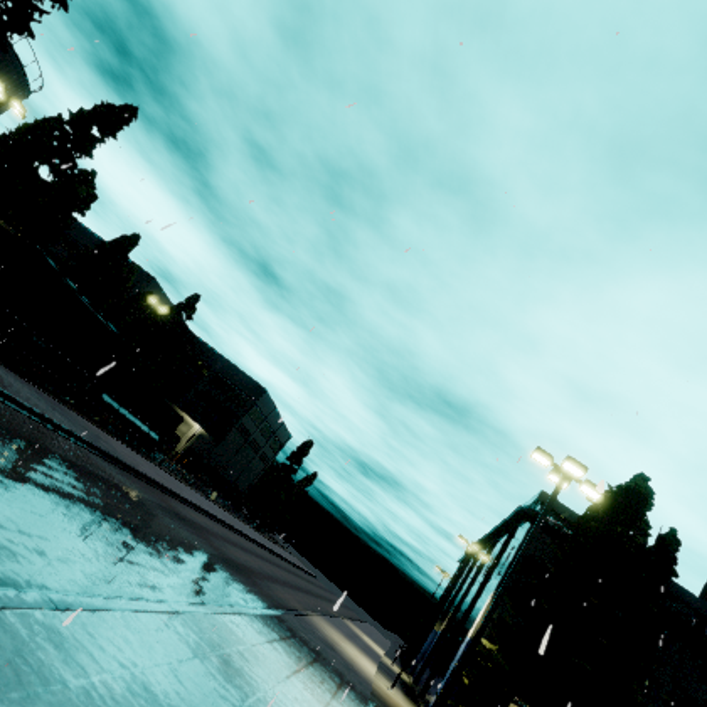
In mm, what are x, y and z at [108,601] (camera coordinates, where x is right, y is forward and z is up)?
(-4328, 10391, -4276)

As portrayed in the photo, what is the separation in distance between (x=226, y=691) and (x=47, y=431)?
15.5m

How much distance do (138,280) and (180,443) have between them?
21879 millimetres

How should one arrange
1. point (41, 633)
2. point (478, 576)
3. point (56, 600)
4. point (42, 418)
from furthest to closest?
point (478, 576)
point (42, 418)
point (56, 600)
point (41, 633)

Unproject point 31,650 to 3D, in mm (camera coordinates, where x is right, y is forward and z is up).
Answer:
(-3800, 7035, -3421)

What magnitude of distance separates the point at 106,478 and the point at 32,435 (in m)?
4.82

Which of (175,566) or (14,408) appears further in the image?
(14,408)

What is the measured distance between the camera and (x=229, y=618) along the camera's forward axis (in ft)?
56.5

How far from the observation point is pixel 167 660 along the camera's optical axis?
33.7 feet

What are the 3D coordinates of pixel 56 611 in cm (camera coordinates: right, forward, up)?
(-426, 846, -361)

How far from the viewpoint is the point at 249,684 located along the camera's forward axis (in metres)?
13.0

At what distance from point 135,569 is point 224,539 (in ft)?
86.1

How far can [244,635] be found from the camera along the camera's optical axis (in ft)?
55.3

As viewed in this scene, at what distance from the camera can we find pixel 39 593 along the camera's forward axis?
8466mm

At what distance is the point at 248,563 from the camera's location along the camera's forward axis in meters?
38.5

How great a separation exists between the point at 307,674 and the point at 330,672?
4619 mm

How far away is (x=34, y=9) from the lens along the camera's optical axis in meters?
29.3

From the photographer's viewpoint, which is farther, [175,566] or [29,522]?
[175,566]

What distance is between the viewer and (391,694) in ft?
115

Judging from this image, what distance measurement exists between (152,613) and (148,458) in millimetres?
37148

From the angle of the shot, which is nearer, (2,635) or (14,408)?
(2,635)

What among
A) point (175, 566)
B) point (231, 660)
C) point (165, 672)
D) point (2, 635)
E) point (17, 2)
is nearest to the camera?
point (2, 635)

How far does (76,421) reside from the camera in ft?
99.6
